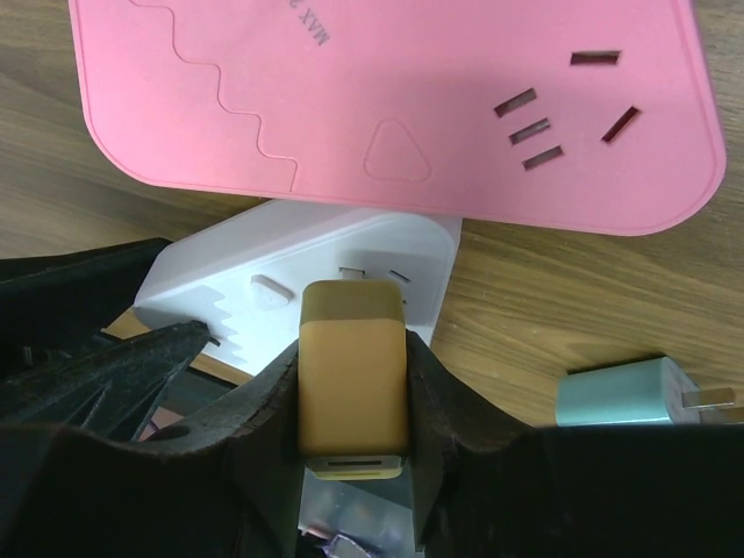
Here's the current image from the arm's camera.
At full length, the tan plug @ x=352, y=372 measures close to 5.1 centimeters.
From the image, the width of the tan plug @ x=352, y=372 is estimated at 2.5 centimeters.
